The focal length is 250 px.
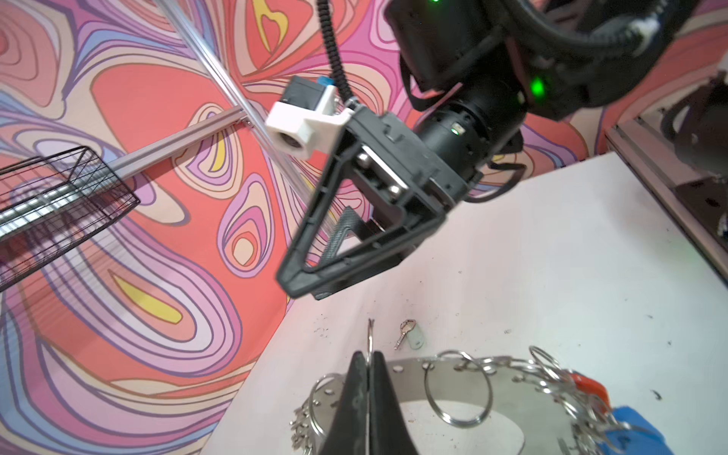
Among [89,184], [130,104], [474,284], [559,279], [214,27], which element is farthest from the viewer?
[214,27]

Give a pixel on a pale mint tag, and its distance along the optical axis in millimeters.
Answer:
[411, 337], 383 millimeters

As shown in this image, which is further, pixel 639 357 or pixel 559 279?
pixel 559 279

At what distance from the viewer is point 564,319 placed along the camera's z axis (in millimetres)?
289

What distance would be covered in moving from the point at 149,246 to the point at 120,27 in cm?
46.8

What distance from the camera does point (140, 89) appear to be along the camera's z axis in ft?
1.871

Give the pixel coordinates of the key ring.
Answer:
(453, 380)

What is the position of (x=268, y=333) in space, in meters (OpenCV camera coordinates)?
(-0.250, 0.264, 0.657)

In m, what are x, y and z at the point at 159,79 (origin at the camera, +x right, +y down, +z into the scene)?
(-0.489, -0.321, 0.605)

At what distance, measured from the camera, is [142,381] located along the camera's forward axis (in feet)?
1.517

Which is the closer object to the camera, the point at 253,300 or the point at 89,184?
the point at 89,184

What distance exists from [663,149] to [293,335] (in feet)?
2.369

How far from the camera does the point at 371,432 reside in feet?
0.204

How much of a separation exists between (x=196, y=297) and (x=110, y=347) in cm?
14.6

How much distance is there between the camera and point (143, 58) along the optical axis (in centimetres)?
58.9

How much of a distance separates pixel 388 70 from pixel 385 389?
597mm

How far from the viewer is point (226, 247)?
0.634 m

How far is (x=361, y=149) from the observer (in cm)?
12.7

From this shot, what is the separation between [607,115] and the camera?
0.474m
